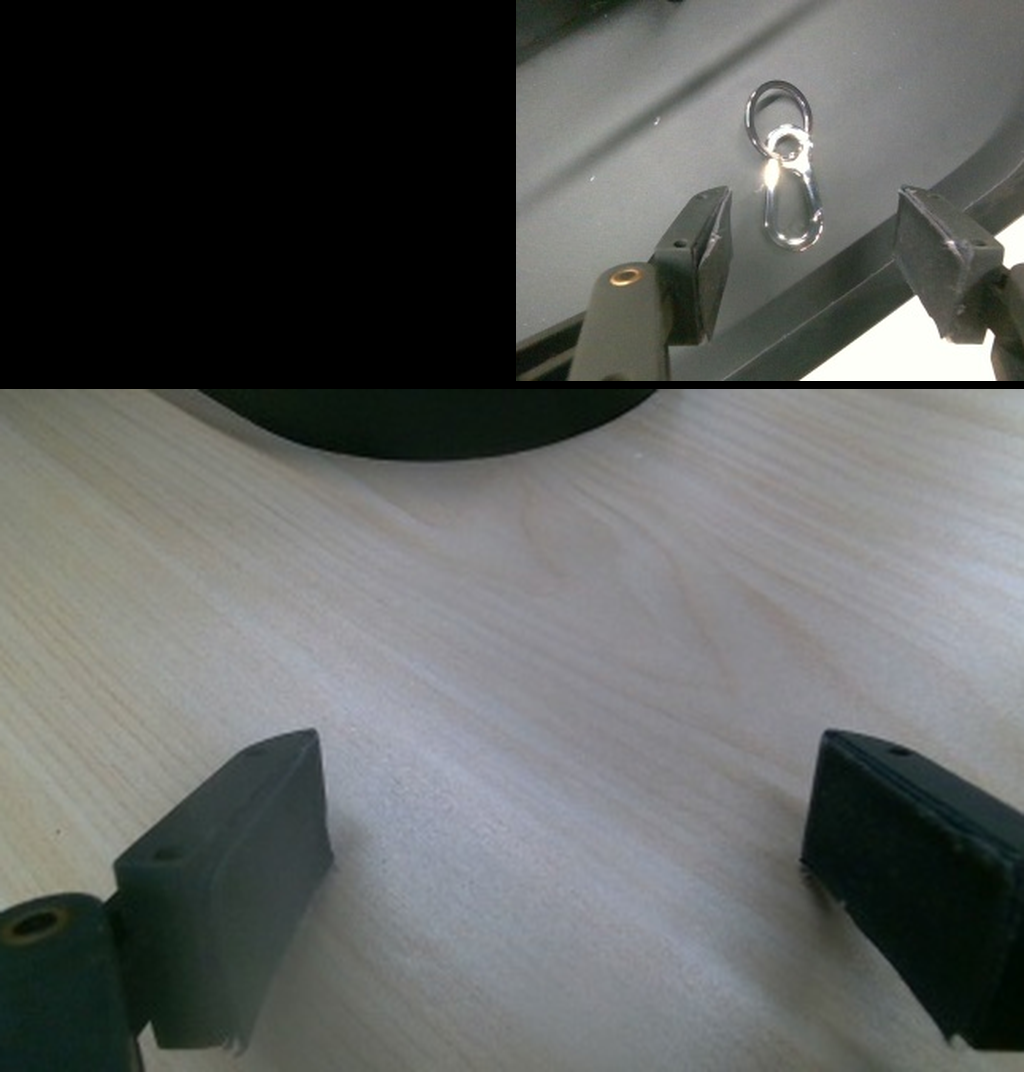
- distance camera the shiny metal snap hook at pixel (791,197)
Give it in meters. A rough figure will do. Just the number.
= 0.14
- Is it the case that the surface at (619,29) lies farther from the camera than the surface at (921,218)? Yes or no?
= yes
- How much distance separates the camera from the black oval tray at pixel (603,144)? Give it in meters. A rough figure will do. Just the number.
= 0.14
